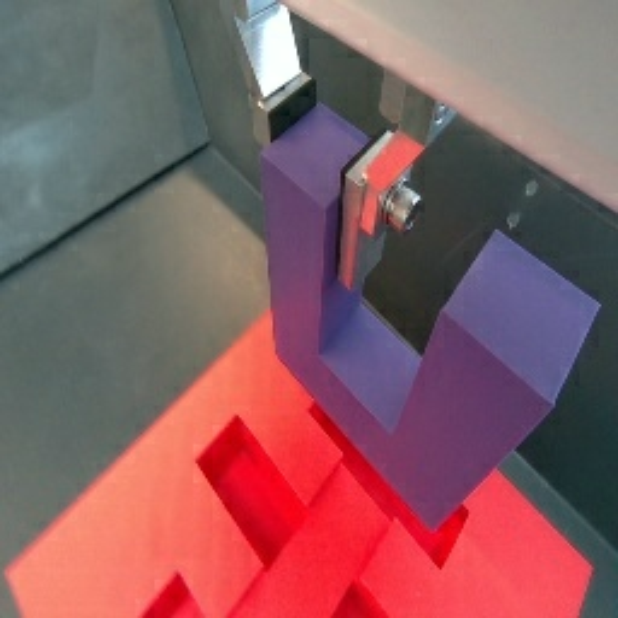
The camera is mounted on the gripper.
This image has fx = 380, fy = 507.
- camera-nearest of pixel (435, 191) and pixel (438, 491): Pixel (438, 491).
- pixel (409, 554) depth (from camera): 21.2 centimeters.
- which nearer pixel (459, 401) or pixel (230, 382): Pixel (459, 401).
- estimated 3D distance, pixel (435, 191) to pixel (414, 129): 20.0 centimeters.
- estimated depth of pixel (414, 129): 10.6 centimeters.
